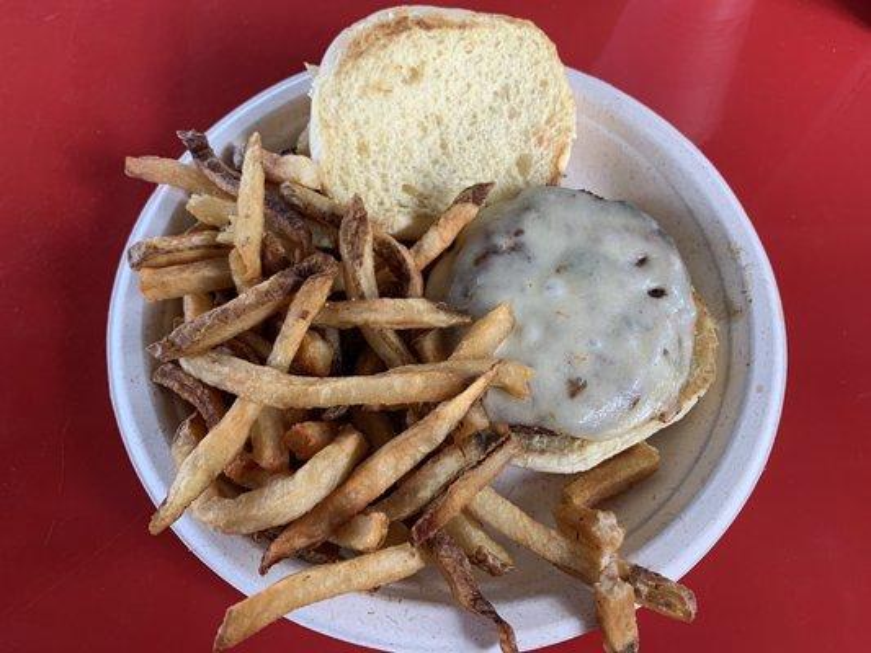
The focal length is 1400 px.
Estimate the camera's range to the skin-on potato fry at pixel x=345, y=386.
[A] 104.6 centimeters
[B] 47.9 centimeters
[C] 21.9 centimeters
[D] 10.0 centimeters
[B] 47.9 centimeters
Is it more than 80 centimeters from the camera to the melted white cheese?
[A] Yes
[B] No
[B] No
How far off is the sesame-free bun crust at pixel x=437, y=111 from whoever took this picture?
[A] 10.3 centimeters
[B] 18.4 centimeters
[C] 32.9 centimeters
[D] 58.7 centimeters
[D] 58.7 centimeters
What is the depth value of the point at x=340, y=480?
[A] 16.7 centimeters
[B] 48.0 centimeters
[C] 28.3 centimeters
[B] 48.0 centimeters
